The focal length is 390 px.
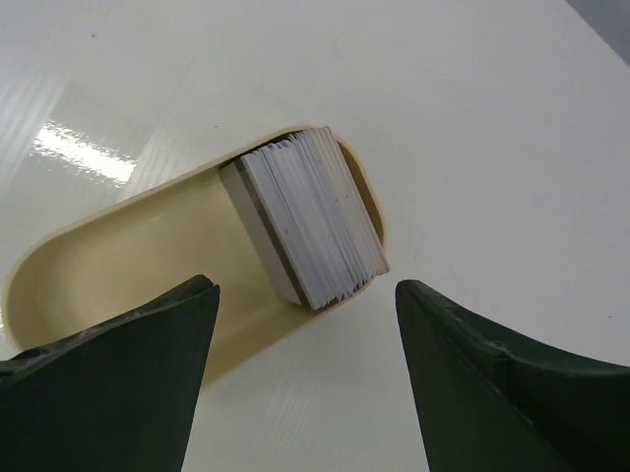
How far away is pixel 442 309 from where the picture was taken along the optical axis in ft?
0.338

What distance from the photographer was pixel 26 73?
0.636ft

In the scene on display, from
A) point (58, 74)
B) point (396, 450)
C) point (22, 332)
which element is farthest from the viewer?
point (396, 450)

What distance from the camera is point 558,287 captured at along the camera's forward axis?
1.117ft

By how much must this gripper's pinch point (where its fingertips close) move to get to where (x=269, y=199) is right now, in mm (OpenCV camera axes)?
(-18, -35, 36)

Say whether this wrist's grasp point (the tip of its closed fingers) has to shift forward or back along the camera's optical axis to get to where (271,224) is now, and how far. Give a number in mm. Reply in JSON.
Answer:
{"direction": "forward", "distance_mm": 41}

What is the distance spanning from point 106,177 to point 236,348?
11.8cm

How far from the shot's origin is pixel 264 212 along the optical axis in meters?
0.190

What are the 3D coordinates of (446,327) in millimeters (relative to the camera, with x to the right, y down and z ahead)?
(33, 23, 94)

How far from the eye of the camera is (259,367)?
0.809 feet

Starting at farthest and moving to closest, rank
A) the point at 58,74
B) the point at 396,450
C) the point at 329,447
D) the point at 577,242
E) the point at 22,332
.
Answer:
1. the point at 577,242
2. the point at 396,450
3. the point at 329,447
4. the point at 58,74
5. the point at 22,332

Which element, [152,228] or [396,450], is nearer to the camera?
[152,228]

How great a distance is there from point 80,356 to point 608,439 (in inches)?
3.18

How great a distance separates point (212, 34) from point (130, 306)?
0.535 feet

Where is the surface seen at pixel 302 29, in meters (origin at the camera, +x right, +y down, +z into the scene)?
(-0.006, -0.129, 0.243)

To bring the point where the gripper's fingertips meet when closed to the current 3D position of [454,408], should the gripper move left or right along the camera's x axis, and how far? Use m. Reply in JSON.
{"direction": "right", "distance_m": 0.036}

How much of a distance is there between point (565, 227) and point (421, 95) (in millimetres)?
184

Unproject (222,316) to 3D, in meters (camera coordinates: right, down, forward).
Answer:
(-0.054, 0.050, 0.232)

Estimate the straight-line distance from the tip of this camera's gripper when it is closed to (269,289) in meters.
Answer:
0.095

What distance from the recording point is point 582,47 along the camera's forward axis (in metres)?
0.332

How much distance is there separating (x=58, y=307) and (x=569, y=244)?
0.390m

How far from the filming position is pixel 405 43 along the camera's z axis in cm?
27.0

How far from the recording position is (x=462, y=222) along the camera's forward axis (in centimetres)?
29.7

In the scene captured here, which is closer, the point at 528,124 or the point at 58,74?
the point at 58,74

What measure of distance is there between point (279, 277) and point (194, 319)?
98mm

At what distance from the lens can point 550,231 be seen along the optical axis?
332 millimetres

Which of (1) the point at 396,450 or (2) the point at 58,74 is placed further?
(1) the point at 396,450
